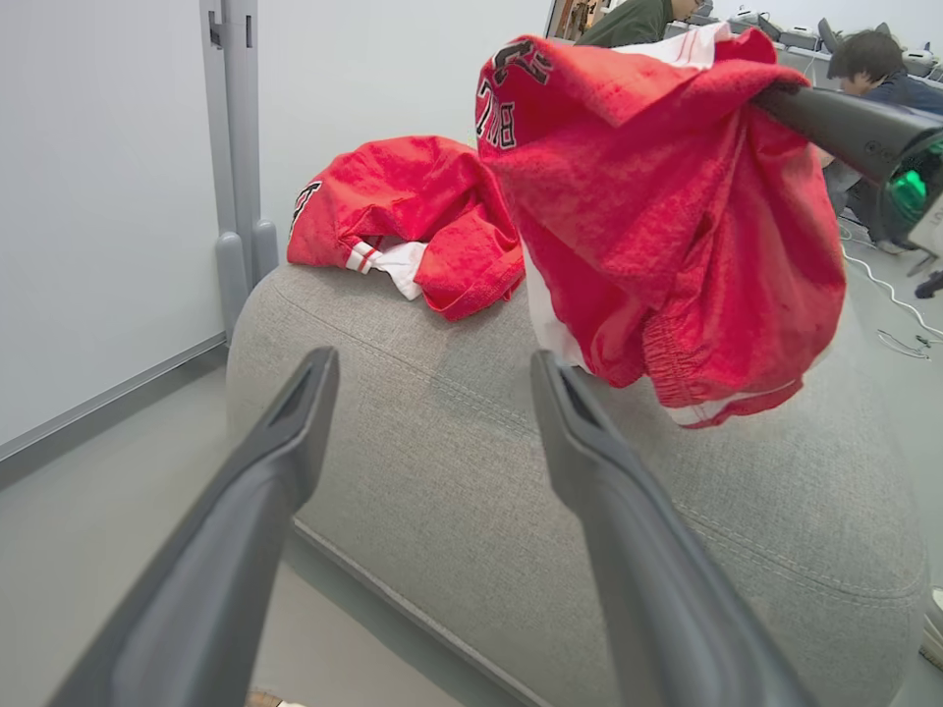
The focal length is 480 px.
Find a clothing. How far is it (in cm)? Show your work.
Pixel: (662, 185)
Opposite edges: (627, 47), (709, 425)
Size in the image = √((709 - 627)² + (425 - 47)²) = 387 px
True size ≈ 18.8 cm
Distance from the camera = focal length · true size / size in the image = 480 · 18.8 / 387 = 23.3 cm
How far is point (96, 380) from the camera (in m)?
0.589
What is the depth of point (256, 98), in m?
0.621
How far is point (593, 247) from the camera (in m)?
0.230
